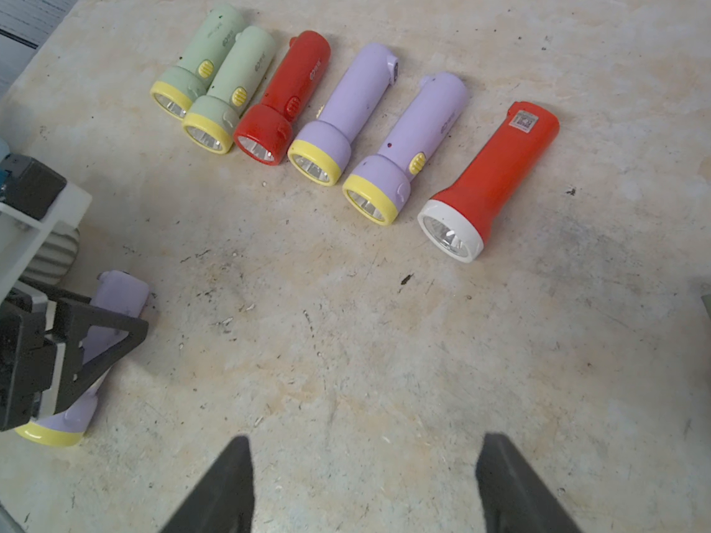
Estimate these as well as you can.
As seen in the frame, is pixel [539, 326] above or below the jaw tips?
Above.

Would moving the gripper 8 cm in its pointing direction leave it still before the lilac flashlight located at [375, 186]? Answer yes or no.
Yes.

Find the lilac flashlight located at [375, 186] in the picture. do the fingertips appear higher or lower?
Lower.

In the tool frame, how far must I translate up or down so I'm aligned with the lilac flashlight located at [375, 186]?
3.1 cm down.

